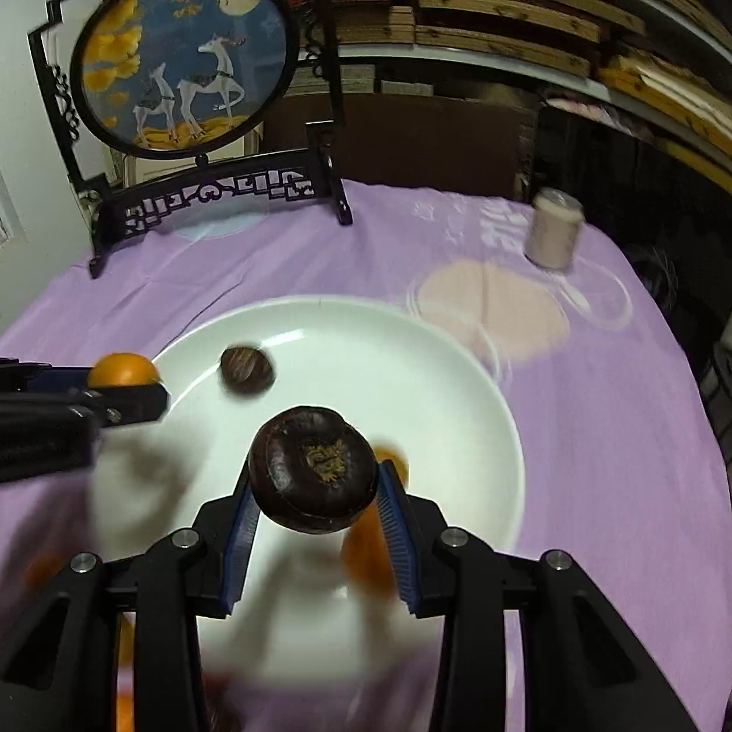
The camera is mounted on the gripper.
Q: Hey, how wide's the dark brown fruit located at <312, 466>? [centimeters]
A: about 4.1 cm
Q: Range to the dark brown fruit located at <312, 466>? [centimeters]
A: about 10.4 cm
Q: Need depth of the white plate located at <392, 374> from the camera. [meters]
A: about 0.250 m
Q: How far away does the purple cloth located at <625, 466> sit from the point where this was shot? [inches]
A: about 7.2 in
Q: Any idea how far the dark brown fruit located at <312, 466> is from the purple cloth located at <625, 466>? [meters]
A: about 0.237 m
